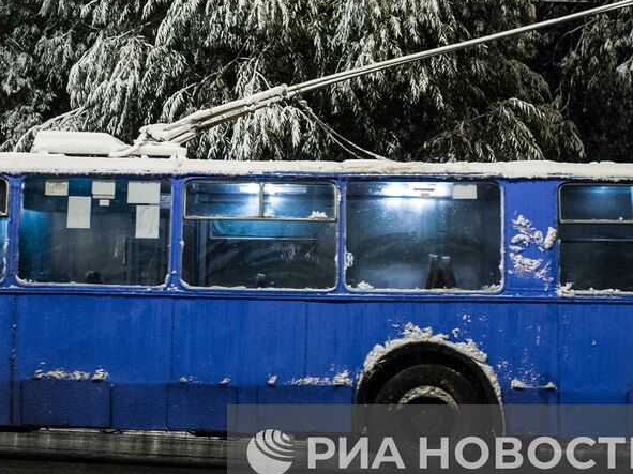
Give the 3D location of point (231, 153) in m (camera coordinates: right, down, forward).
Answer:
(-1.25, -1.23, 17.99)

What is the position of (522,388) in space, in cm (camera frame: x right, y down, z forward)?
(190, 140, 1169)

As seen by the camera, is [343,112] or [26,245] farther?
[343,112]

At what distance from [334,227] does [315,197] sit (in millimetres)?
350

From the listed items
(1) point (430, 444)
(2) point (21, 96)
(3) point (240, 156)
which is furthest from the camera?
(2) point (21, 96)

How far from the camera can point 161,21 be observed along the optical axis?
63.3 ft

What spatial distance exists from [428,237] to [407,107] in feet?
25.0

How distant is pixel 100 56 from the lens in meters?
19.3

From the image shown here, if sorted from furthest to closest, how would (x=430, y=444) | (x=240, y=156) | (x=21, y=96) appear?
(x=21, y=96) > (x=240, y=156) > (x=430, y=444)

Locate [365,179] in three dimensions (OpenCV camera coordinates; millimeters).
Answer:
(476, -567, 11973)

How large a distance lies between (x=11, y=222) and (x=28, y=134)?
906 cm

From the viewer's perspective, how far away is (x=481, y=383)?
11711mm

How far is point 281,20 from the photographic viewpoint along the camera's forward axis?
59.7ft

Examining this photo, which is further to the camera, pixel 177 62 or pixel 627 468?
pixel 177 62

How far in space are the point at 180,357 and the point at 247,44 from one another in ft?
26.0

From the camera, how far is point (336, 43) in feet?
60.3

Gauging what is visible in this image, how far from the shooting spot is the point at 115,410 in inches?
464

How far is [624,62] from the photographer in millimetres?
19993

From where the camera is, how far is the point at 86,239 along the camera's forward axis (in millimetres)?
11973

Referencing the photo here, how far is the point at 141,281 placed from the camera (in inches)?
468

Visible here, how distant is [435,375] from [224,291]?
2.14 meters

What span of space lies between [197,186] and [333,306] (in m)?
1.77
